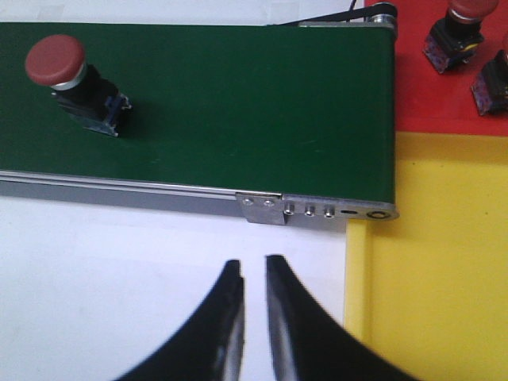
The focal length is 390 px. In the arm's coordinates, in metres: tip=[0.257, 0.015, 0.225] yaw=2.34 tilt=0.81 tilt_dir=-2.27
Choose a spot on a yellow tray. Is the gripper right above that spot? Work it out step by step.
Yellow tray: pixel (444, 254)
Spot straight below the gripper: (291, 338)
Error right in the image ≈ 0.124 m
Error up in the image ≈ 0.059 m
Image right, in the arm's axes = (cos(yaw), sin(yaw)) = (cos(2.34), sin(2.34)) = (-0.696, 0.718)
Image up, in the arm's axes = (-sin(yaw), cos(yaw)) = (-0.718, -0.696)
Move = error right * image right + error up * image up = 0.124 * (-0.696, 0.718) + 0.059 * (-0.718, -0.696) = (-0.129, 0.048) m
Goal = tip + move = (0.257, 0.015) + (-0.129, 0.048) = (0.128, 0.063) m
Length of the move = sqrt((-0.129)^2 + 0.048^2) = 0.138 m
Lined up (within 0.02 m)? 0.138 >= 0.02, so no
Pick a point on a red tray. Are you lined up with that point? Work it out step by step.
Red tray: pixel (429, 96)
Spot straight below the gripper: (291, 338)
Error right in the image ≈ 0.140 m
Error up in the image ≈ 0.205 m
Image right, in the arm's axes = (cos(yaw), sin(yaw)) = (cos(2.34), sin(2.34)) = (-0.696, 0.718)
Image up, in the arm's axes = (-sin(yaw), cos(yaw)) = (-0.718, -0.696)
Move = error right * image right + error up * image up = 0.140 * (-0.696, 0.718) + 0.205 * (-0.718, -0.696) = (-0.245, -0.042) m
Goal = tip + move = (0.257, 0.015) + (-0.245, -0.042) = (0.012, -0.027) m
Length of the move = sqrt((-0.245)^2 + (-0.042)^2) = 0.249 m
Lined up (within 0.02 m)? 0.249 >= 0.02, so no
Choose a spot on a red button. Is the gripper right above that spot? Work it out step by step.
Red button: pixel (68, 79)
Spot straight below the gripper: (291, 338)
Error right in the image ≈ -0.123 m
Error up in the image ≈ 0.141 m
Image right, in the arm's axes = (cos(yaw), sin(yaw)) = (cos(2.34), sin(2.34)) = (-0.696, 0.718)
Image up, in the arm's axes = (-sin(yaw), cos(yaw)) = (-0.718, -0.696)
Move = error right * image right + error up * image up = -0.123 * (-0.696, 0.718) + 0.141 * (-0.718, -0.696) = (-0.016, -0.186) m
Goal = tip + move = (0.257, 0.015) + (-0.016, -0.186) = (0.241, -0.171) m
Length of the move = sqrt((-0.016)^2 + (-0.186)^2) = 0.187 m
Lined up (within 0.02 m)? 0.187 >= 0.02, so no
